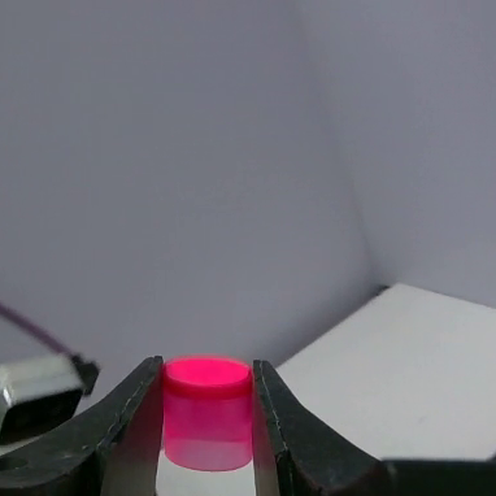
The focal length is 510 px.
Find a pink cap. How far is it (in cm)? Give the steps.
Location: (208, 390)
Opposite edges: (208, 356), (208, 470)
Apparent size = 470 − 356 = 114 px
True size ≈ 3.3 cm
Depth = focal length × true size / apparent size = 510 × 3.3 / 114 = 14.8 cm
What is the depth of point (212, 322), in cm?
90.9
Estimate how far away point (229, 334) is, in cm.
93.0
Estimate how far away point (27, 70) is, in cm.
68.3
